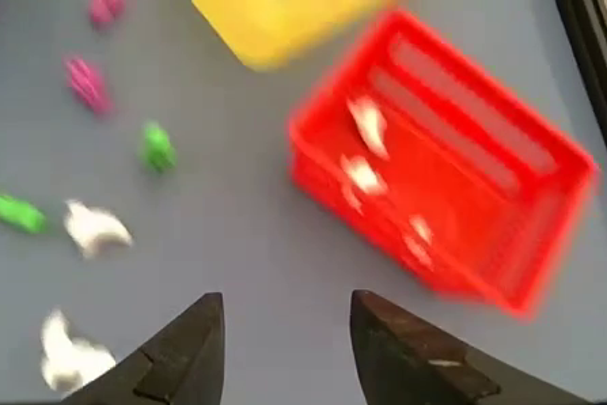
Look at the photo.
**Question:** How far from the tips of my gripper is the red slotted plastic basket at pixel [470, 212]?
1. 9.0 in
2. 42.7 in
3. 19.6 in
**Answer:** 1

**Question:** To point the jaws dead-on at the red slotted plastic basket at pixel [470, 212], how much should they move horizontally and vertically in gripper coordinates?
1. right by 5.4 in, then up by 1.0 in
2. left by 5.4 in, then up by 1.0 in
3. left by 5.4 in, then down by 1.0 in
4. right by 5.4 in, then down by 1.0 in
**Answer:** 4

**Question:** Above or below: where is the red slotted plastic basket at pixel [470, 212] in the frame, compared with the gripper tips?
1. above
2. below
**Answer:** 1

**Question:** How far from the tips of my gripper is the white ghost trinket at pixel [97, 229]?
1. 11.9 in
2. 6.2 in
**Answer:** 2

